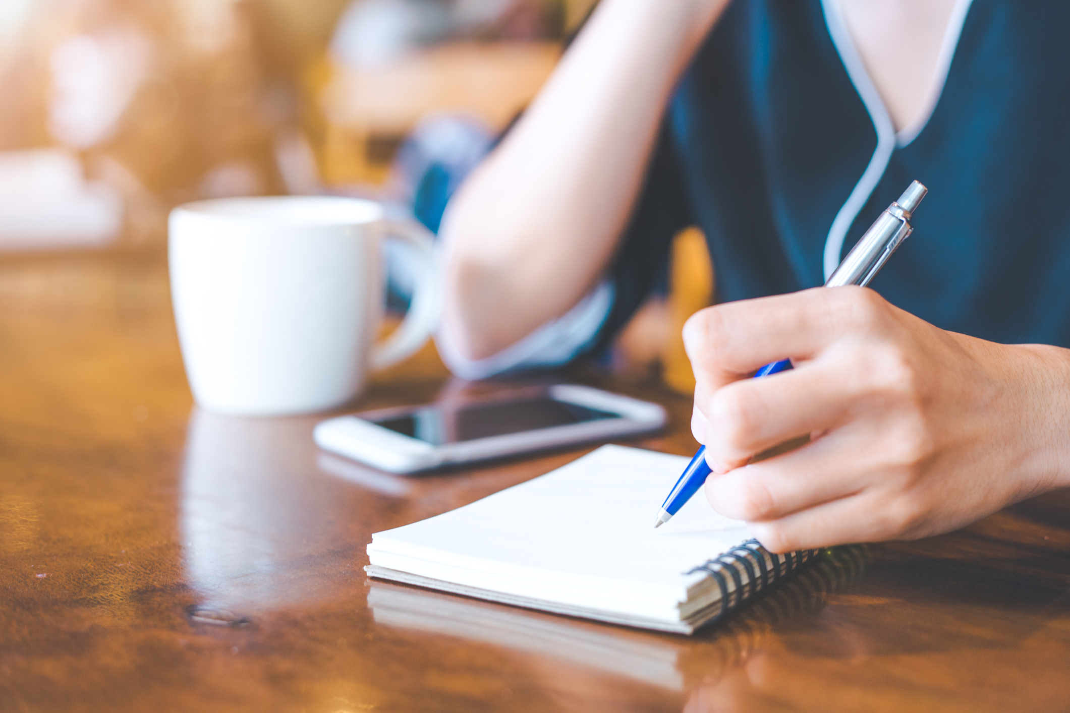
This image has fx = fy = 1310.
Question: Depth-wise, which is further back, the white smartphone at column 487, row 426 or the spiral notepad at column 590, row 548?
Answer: My answer is the white smartphone.

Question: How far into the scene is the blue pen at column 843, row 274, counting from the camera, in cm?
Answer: It's roughly 39.6 centimetres from the lens.

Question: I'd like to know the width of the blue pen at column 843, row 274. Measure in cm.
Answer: Best guess: 1.2 centimetres.

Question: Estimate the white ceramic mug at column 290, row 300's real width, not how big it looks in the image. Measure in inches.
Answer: 3.6 inches

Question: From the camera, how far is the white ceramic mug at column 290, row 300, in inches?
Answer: Approximately 21.7 inches.

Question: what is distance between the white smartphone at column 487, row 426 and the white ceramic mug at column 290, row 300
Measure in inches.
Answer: 4.0 inches

